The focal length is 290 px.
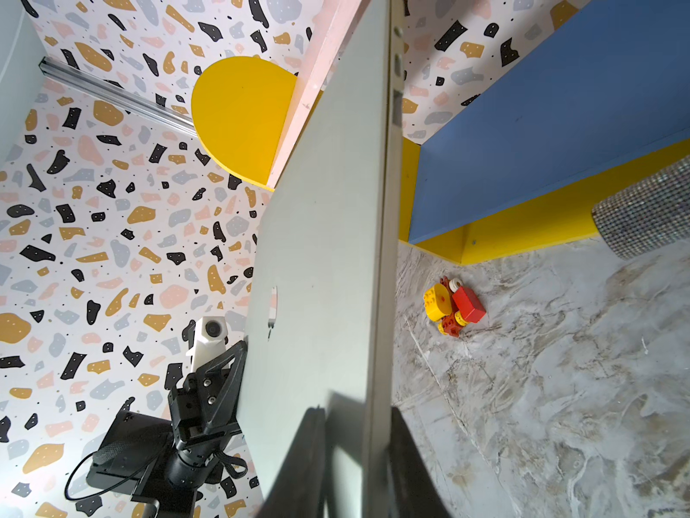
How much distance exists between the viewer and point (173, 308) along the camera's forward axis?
0.74m

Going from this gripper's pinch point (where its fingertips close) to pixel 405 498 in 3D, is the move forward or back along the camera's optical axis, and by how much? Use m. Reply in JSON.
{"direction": "back", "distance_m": 0.035}

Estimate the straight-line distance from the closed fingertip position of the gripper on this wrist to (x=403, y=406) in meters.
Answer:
0.62

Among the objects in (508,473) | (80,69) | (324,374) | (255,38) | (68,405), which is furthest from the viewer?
(80,69)

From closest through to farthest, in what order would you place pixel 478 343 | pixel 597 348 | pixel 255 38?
pixel 597 348 < pixel 478 343 < pixel 255 38

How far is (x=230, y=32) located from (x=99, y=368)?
71.9 centimetres

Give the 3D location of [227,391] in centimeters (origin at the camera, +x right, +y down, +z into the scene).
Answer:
(-12.2, 12.9, 30.8)

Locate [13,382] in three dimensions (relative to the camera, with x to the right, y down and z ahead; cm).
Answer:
(-67.0, 23.3, 60.7)

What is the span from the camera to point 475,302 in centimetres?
51.6

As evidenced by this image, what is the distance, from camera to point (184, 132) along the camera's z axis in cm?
80.5

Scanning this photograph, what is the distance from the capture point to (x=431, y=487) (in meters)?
0.06

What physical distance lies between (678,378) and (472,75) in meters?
0.51

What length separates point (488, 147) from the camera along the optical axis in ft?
1.32

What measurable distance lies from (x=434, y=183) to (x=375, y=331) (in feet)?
1.53

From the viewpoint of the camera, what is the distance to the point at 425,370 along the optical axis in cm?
61.0

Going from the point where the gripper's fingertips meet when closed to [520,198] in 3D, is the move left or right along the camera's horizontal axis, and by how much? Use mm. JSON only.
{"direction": "right", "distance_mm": 206}

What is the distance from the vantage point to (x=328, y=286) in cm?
12.7

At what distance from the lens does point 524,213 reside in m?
0.48

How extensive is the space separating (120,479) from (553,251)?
2.028 feet

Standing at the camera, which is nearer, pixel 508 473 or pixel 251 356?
pixel 251 356

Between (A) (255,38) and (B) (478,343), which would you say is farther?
(A) (255,38)

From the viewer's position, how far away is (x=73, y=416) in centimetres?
62.9

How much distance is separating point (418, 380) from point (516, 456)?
0.24 m

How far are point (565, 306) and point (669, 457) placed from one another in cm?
16.8

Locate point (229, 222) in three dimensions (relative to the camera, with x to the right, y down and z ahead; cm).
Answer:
(-32.3, -9.6, 82.4)

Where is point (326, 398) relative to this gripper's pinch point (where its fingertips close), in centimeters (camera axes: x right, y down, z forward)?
(-1.0, -0.2, 1.2)

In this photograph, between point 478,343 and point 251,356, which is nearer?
point 251,356
